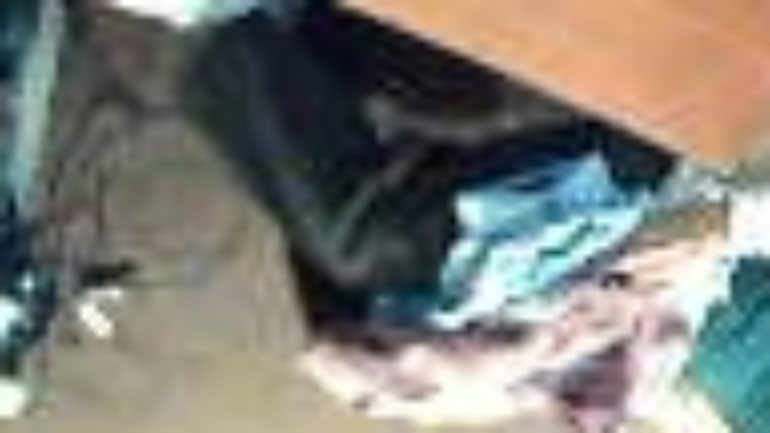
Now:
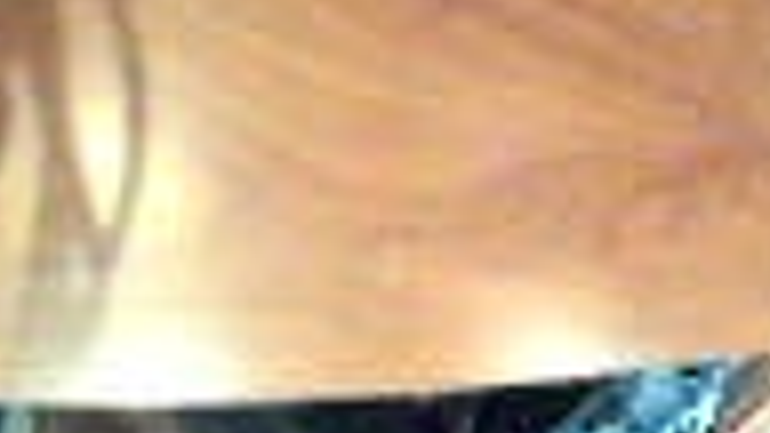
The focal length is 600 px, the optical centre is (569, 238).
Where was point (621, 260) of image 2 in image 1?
out of view
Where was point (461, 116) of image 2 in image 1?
out of view
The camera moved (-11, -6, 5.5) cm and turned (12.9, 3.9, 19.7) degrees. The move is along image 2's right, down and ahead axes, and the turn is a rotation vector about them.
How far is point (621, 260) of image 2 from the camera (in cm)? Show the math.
In image 1: out of view, so can't triangulate
Estimated depth: about 23.6 cm
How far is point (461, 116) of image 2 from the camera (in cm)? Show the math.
In image 1: out of view, so can't triangulate
Estimated depth: about 17.2 cm
